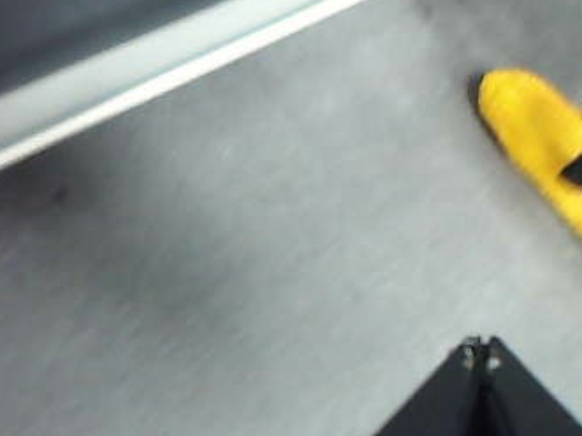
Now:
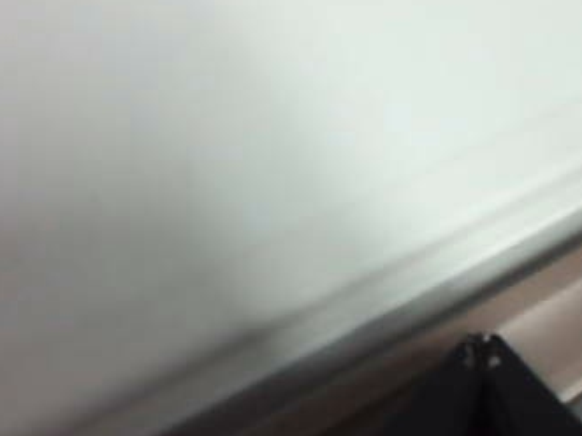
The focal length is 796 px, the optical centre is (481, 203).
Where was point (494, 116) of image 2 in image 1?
out of view
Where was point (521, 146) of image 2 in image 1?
out of view
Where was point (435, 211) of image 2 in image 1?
out of view
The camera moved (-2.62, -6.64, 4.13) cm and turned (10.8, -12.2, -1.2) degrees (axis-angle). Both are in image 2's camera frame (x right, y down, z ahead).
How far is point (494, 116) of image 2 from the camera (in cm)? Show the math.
In image 1: out of view, so can't triangulate
Estimated depth: about 15.4 cm
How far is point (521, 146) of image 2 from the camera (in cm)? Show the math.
In image 1: out of view, so can't triangulate
Estimated depth: about 15.1 cm
